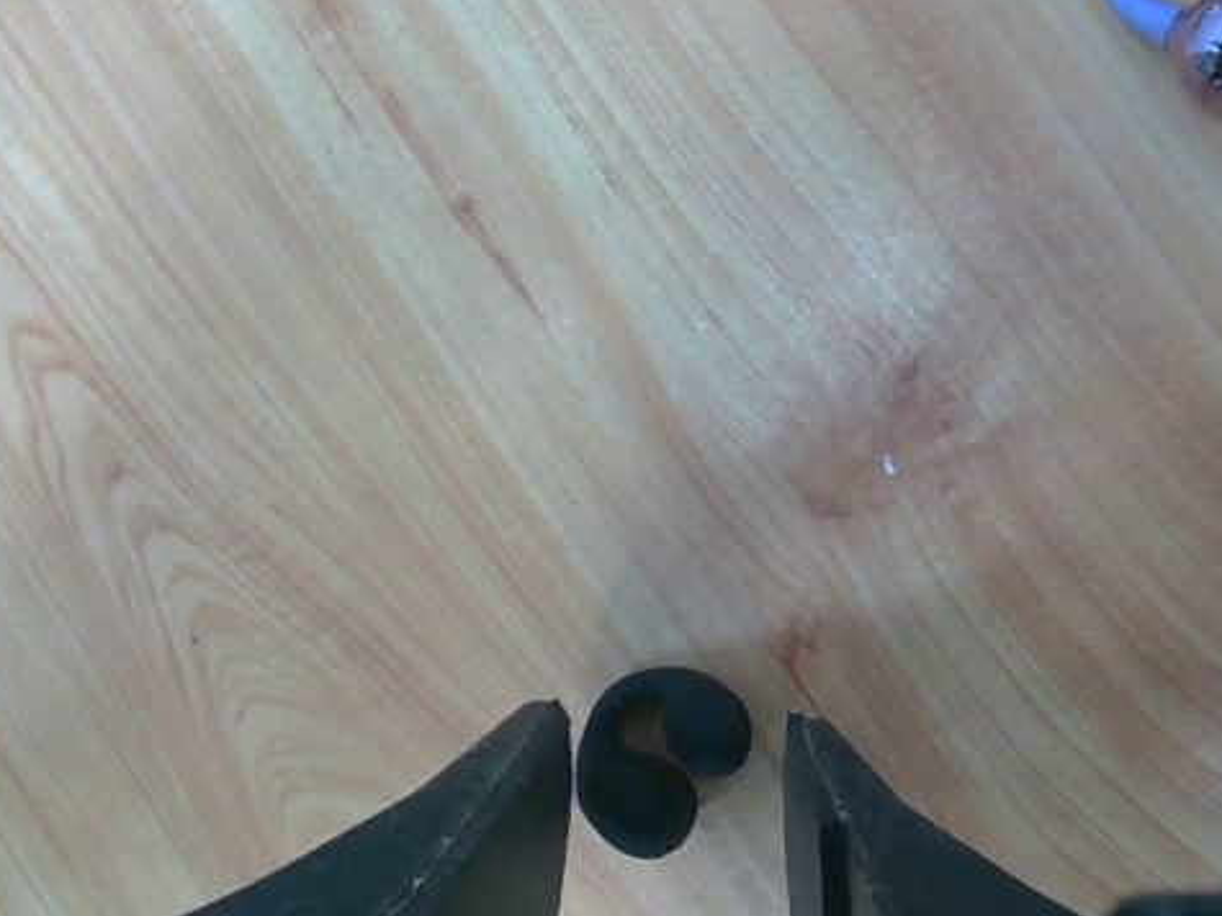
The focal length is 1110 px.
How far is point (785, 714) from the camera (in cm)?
14.6
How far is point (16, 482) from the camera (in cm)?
19.6
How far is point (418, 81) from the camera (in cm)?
15.4
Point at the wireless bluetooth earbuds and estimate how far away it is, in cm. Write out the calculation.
Location: (647, 775)
Edges: (597, 829), (712, 677)
Span in the image = √((712 - 597)² + (829 - 677)²) = 191 px
Real span ≈ 2.7 cm
Distance from the camera = focal length · real span / span in the image = 1110 · 2.7 / 191 = 15.7 cm
